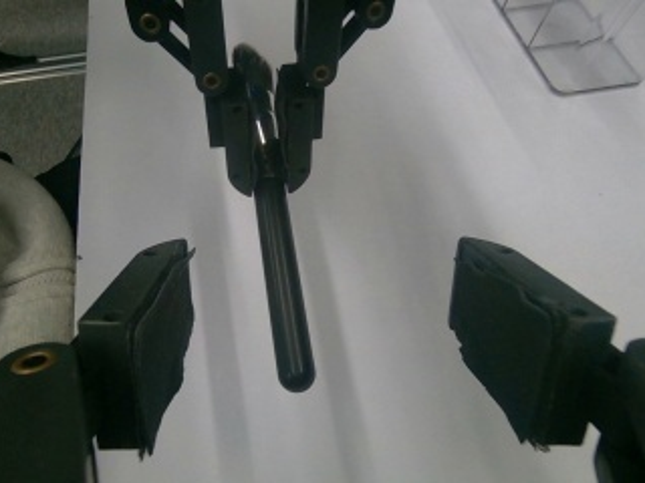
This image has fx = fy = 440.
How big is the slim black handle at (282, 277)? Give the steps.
Physical span ≈ 7.4 cm
Endpoints: (269, 177), (298, 390)
Span in the image = √((298 − 269)² + (390 − 177)²) = 215 px
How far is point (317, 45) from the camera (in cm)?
12.9
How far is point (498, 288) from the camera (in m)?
0.08
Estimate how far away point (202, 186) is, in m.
0.24
